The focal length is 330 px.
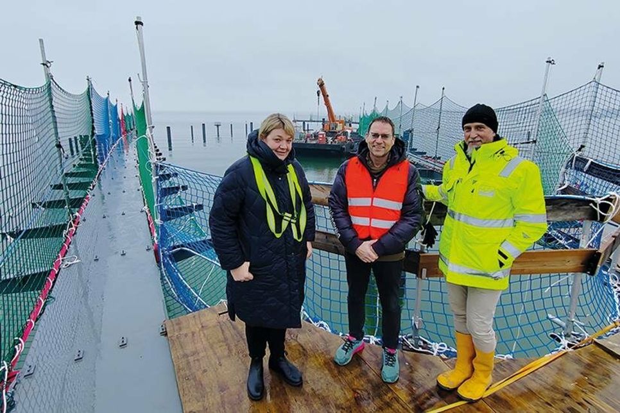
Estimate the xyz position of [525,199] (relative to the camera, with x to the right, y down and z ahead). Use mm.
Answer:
(1002, -31, 1513)

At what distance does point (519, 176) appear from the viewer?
1510 mm

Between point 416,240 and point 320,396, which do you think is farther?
point 416,240

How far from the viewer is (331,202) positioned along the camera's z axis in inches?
74.0

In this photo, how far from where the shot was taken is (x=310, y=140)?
3198cm

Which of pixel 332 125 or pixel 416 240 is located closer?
pixel 416 240

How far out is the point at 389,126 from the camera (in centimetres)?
171

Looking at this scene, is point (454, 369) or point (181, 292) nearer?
point (454, 369)

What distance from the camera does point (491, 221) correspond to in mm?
1579

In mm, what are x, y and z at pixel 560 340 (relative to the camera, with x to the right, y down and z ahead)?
(1740, 934, 2258)

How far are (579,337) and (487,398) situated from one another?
113 centimetres

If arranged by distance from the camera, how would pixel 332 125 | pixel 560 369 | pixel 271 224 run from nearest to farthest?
1. pixel 271 224
2. pixel 560 369
3. pixel 332 125

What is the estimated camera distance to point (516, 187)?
4.98 ft

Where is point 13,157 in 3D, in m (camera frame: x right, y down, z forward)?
(-2.65, -0.44, 2.90)

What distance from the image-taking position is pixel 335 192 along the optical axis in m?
1.87

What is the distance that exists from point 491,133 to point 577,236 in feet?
16.5

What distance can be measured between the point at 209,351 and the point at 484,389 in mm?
1624

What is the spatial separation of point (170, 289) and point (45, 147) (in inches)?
90.9

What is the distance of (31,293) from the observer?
2494 mm

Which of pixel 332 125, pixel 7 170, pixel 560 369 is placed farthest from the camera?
pixel 332 125

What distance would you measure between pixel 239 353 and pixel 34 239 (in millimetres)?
2454

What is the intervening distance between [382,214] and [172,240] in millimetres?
3401

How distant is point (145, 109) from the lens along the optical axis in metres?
3.77
